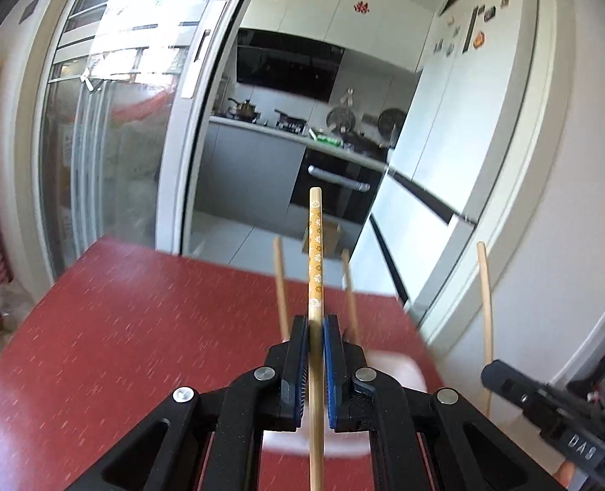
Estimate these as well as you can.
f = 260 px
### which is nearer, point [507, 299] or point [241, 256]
Point [507, 299]

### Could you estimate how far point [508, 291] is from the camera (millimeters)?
456 millimeters

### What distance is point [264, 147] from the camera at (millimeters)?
1819 millimeters

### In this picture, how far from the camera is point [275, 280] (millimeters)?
569 millimeters

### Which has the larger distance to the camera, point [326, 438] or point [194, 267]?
Point [194, 267]

